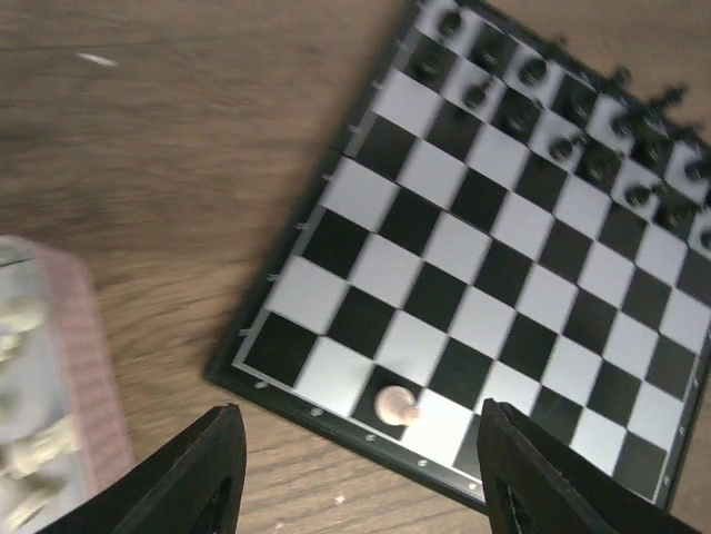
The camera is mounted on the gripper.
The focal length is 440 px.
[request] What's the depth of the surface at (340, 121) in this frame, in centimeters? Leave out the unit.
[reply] 26.5
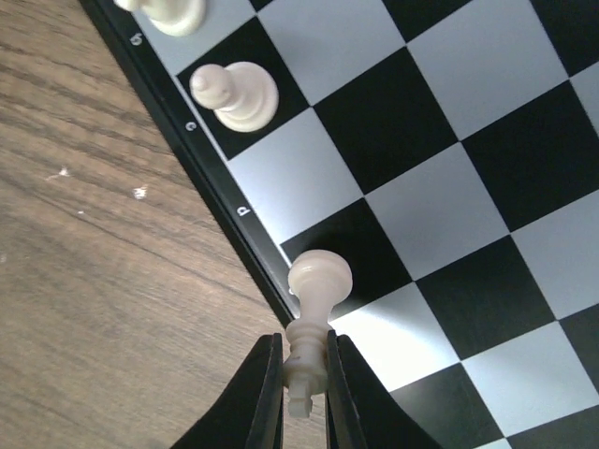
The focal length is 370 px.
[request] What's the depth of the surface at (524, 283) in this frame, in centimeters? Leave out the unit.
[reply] 11.0
